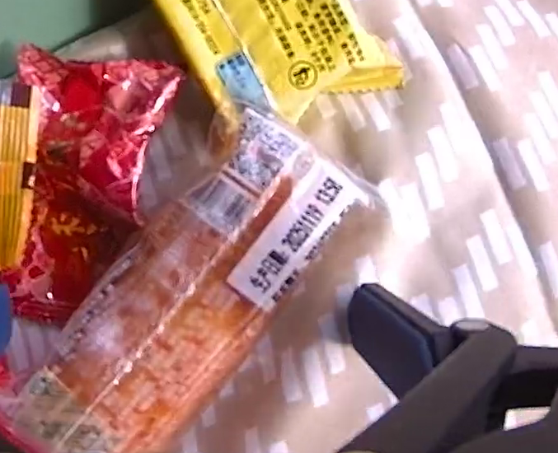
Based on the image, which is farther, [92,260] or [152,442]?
[92,260]

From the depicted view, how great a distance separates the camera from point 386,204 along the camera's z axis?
17.9cm

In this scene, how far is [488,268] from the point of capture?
0.17 metres

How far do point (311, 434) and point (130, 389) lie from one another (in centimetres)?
5.0

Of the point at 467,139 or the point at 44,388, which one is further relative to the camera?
the point at 467,139

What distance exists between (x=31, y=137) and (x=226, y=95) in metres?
0.06

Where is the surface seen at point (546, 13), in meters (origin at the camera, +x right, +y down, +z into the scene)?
(0.098, -0.071, 0.195)

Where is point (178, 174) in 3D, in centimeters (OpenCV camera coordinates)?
(-3.2, -1.7, 19.2)

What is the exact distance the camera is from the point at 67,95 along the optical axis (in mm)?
178

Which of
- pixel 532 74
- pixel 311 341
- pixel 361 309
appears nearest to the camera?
pixel 361 309

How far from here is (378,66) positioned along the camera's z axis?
182 millimetres

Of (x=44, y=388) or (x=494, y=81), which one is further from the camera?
(x=494, y=81)

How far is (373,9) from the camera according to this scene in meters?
0.20

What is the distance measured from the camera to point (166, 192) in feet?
0.63

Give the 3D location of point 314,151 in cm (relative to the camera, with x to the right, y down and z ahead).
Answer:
(0.9, -1.9, 15.9)

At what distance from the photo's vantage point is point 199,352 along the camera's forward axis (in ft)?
0.48

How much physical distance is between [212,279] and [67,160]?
0.06 metres

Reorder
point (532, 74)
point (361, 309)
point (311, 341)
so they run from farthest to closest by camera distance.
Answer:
1. point (532, 74)
2. point (311, 341)
3. point (361, 309)

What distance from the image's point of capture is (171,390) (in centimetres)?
14.5

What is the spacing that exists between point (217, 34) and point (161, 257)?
66mm

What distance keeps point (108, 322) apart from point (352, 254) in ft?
0.23

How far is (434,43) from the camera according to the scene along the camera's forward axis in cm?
19.6
